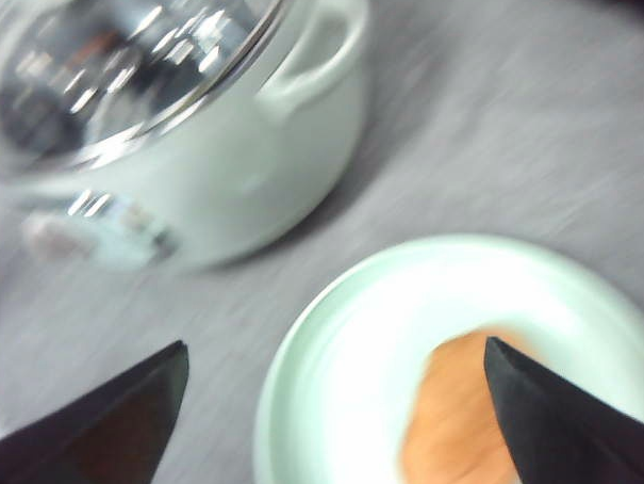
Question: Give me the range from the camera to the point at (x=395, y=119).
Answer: I'd say 13.9 in.

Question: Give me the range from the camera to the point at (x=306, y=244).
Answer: I'd say 13.1 in.

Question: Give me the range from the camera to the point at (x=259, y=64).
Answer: I'd say 9.0 in.

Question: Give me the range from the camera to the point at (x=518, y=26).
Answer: I'd say 14.0 in.

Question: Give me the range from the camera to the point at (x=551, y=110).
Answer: I'd say 12.3 in.

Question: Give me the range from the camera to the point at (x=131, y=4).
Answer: I'd say 14.8 in.

